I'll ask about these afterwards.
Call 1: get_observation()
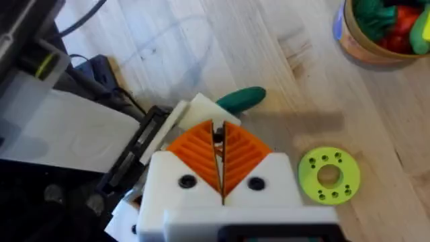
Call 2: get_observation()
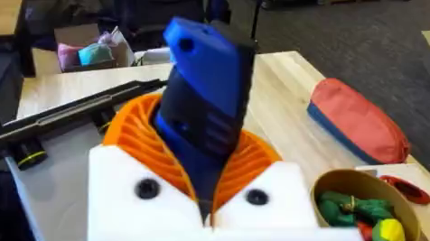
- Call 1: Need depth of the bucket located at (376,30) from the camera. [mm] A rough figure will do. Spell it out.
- three hundred twenty millimetres
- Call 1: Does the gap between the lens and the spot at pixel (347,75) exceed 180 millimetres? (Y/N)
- Y
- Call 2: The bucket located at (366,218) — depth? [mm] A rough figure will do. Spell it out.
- four hundred ninety-three millimetres
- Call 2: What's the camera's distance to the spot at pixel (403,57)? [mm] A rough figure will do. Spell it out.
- three thousand one hundred sixteen millimetres
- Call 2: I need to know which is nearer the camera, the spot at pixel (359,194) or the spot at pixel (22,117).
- the spot at pixel (359,194)
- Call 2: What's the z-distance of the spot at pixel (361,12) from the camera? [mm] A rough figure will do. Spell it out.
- three thousand nine hundred twelve millimetres
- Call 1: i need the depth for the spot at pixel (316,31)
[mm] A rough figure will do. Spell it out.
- three hundred ninety-three millimetres
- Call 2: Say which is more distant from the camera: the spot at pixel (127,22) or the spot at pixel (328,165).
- the spot at pixel (127,22)
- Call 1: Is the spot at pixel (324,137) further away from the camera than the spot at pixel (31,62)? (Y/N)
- Y
